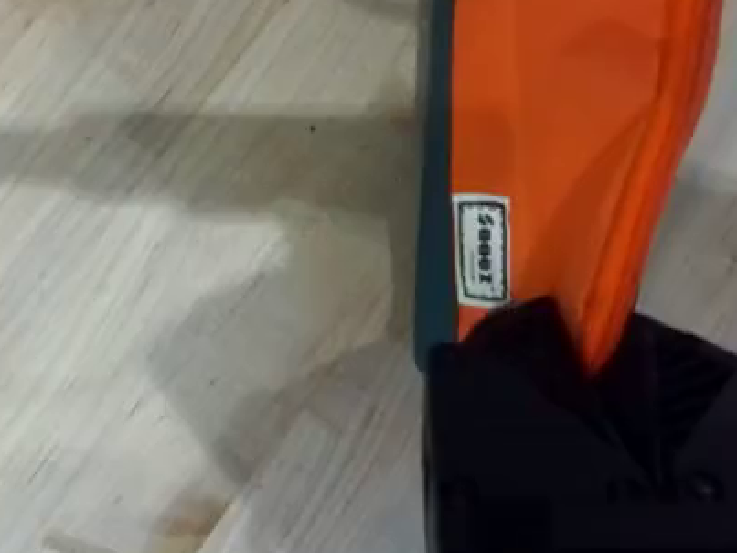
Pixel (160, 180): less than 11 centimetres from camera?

No

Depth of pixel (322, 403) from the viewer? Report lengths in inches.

9.8 inches

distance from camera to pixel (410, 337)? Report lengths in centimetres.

25.3 centimetres

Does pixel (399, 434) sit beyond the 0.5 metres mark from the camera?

No

